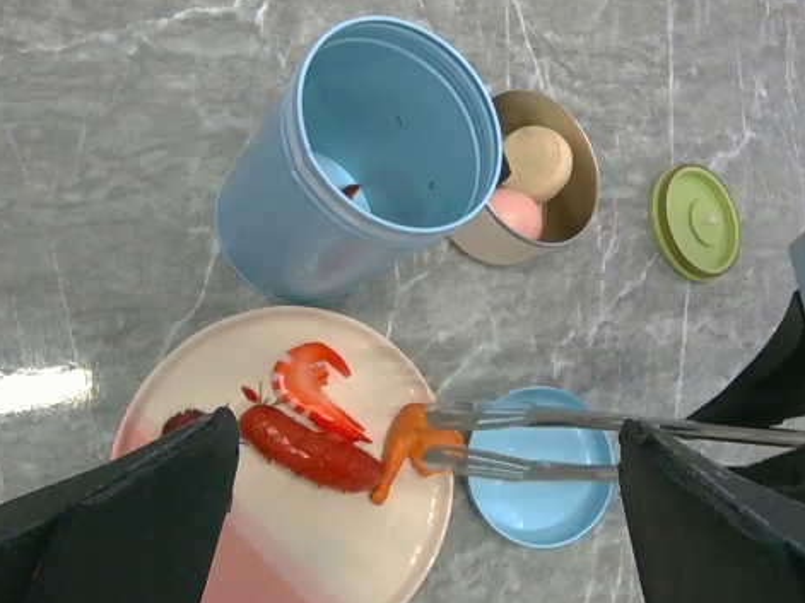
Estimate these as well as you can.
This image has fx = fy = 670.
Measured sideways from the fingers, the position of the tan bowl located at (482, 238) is 2.4 cm right.
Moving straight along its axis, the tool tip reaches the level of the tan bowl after 28.1 cm.
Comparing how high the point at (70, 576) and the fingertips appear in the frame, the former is lower.
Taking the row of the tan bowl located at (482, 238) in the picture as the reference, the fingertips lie below it.
